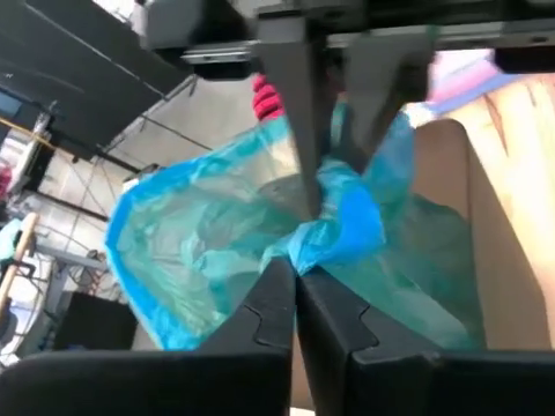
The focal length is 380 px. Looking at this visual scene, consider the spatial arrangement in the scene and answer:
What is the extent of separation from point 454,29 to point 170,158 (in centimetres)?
329.4

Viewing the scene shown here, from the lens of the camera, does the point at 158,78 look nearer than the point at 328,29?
No

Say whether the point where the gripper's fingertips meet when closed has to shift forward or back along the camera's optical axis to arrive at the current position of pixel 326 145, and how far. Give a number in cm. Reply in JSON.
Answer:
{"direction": "forward", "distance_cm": 5.0}

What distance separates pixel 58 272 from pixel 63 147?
1.003m

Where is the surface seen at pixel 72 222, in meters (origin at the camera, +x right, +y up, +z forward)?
(-1.704, -0.120, 3.019)

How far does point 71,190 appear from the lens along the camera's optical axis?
310.3cm

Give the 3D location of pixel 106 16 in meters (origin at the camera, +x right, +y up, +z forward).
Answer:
(-1.352, 1.514, 2.898)

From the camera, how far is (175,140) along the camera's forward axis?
131.20 inches

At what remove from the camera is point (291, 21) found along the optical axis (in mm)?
152

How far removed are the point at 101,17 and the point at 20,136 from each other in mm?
1140

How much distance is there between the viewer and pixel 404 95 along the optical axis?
158 mm

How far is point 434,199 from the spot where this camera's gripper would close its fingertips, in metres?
0.144

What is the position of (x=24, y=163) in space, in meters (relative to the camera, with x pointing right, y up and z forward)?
(-1.788, 0.315, 2.555)

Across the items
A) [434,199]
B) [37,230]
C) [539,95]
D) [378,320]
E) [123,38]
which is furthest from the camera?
[123,38]

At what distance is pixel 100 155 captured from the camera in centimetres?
310.9

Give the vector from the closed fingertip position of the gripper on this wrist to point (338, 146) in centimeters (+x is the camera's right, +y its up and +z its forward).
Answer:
(1.9, 4.5, 4.4)

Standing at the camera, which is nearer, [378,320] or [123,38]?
[378,320]

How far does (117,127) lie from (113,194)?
833 mm

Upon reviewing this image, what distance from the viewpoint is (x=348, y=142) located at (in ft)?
0.493

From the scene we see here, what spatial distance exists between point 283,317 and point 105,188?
142.42 inches

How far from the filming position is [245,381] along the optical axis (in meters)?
0.035

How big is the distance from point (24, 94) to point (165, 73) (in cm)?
121.2

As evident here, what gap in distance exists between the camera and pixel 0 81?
2371mm

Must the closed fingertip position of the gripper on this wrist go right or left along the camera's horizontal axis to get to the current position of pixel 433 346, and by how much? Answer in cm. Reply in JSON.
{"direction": "right", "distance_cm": 2.0}

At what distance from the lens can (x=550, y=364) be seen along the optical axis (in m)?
0.036

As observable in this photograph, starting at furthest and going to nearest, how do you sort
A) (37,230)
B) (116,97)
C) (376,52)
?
(116,97) → (37,230) → (376,52)

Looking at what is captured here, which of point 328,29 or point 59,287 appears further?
point 59,287
